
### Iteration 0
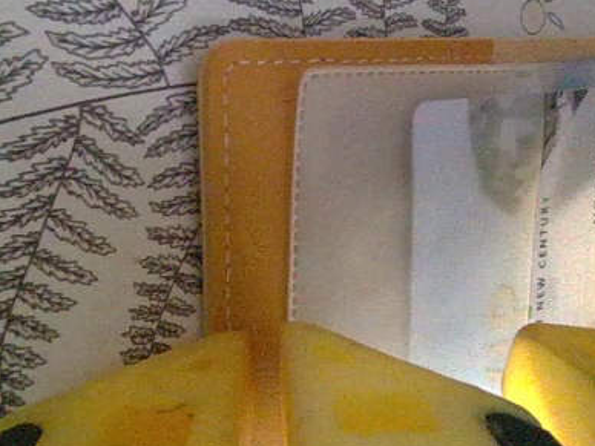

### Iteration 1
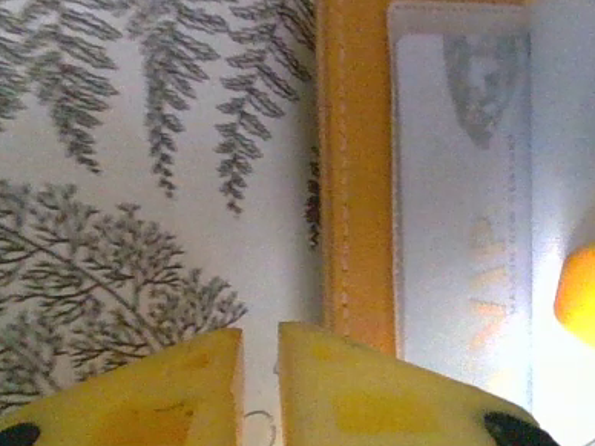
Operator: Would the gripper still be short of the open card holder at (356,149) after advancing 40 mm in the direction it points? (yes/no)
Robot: No
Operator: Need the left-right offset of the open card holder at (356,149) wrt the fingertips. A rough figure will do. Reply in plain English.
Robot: 16 mm to the right to line up with the open card holder at (356,149).
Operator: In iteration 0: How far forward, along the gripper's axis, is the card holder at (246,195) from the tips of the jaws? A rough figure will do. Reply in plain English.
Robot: Roughly 8 mm ahead of the tips.

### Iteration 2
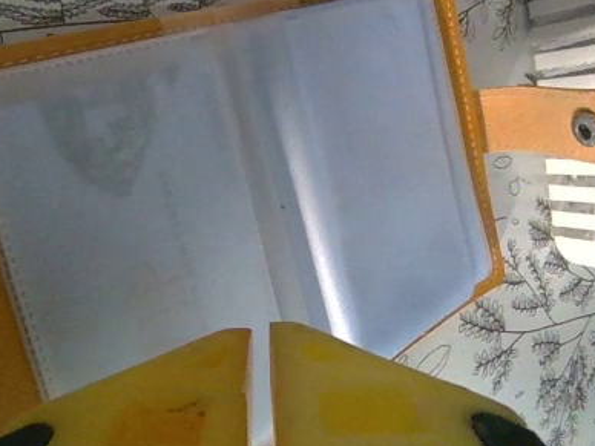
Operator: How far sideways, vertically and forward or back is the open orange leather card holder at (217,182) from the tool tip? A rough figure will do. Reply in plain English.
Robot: 9 mm to the left, 6 mm up and 43 mm forward to reach the open orange leather card holder at (217,182).
